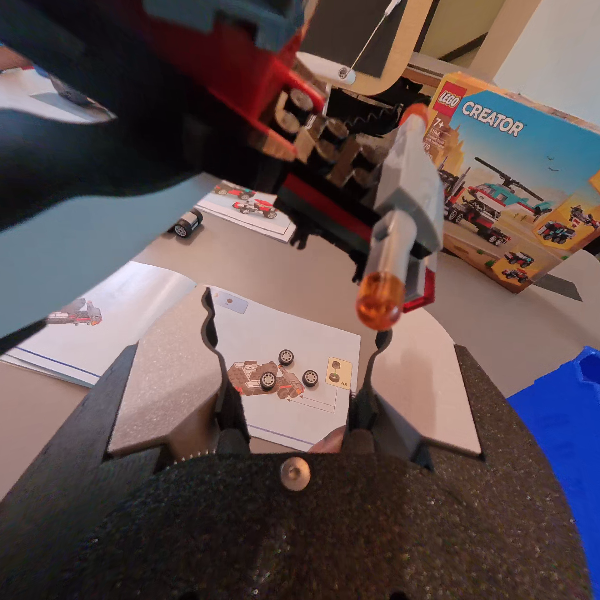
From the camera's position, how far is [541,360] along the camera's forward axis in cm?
31.4

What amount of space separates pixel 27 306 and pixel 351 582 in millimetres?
65

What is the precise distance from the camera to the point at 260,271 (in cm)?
31.2

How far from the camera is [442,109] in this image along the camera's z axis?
0.338 metres

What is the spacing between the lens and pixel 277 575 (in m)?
0.038

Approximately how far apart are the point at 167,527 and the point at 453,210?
18.27 inches

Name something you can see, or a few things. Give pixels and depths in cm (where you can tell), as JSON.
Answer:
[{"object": "open instruction booklet", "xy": [292, 341], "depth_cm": 26.3}, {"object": "loose wheel", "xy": [181, 231], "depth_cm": 31.2}, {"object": "blue bin", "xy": [565, 438], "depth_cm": 17.7}, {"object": "grey table", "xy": [259, 259], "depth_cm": 32.4}, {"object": "lego box", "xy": [506, 182], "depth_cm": 32.7}, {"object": "orange transparent stud", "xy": [380, 302]}]

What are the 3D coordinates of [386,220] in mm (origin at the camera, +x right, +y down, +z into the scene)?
(15, -14, 44)

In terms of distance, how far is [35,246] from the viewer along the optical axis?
3.3 cm

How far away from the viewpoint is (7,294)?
3.5 cm

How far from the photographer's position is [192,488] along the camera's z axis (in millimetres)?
47

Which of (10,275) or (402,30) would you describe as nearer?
(10,275)

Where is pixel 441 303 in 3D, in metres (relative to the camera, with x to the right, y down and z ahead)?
(0.191, 0.005, 0.341)

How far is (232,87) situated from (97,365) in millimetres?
252

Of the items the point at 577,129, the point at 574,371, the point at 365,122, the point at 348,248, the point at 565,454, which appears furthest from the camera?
the point at 365,122

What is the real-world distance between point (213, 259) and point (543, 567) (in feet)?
1.046

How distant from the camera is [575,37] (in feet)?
8.931

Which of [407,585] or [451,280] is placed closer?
[407,585]
